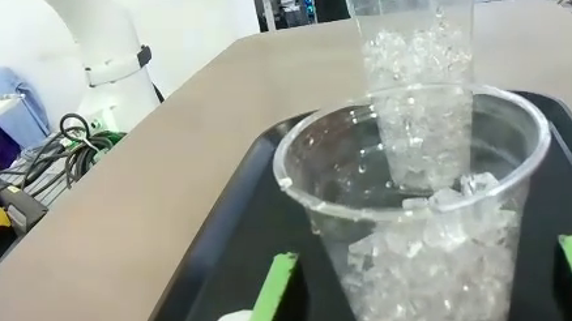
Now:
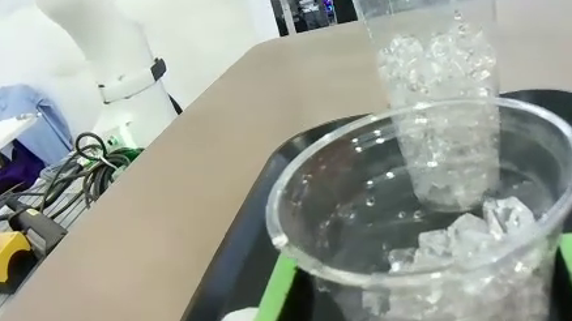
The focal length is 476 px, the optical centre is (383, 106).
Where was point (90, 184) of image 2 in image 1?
[72, 165]
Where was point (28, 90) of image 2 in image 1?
[8, 73]
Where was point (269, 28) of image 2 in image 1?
[251, 24]
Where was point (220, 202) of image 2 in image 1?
[205, 181]
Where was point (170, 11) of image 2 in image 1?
[154, 1]
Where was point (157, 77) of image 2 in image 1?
[142, 64]
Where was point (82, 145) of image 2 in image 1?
[66, 126]
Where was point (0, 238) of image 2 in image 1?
out of view
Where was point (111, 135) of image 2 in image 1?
[94, 118]
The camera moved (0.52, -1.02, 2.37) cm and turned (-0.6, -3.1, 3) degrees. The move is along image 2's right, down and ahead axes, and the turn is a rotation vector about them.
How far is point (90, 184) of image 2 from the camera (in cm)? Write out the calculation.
In image 1: (72, 165)
Lens distortion: too large to triangulate
Estimated depth ≈ 62.1 cm
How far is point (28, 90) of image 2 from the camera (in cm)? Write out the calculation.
In image 1: (8, 73)
Lens distortion: too large to triangulate
Estimated depth ≈ 187.9 cm
